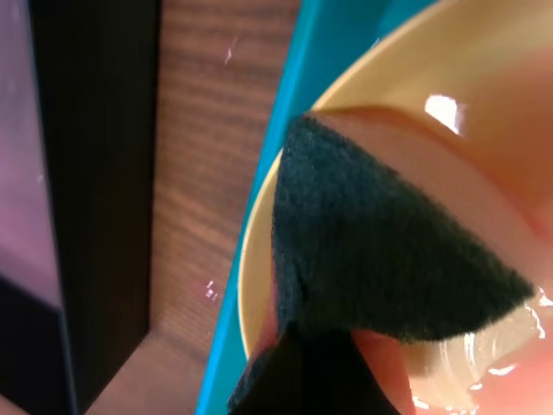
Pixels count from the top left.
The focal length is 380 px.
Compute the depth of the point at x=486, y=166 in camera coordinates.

8.0 cm

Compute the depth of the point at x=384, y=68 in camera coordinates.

7.9 cm

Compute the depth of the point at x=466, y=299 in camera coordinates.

7.3 cm

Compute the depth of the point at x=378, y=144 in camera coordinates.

7.9 cm

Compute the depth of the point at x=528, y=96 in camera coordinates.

7.2 cm

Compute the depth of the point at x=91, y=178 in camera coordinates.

11.2 cm

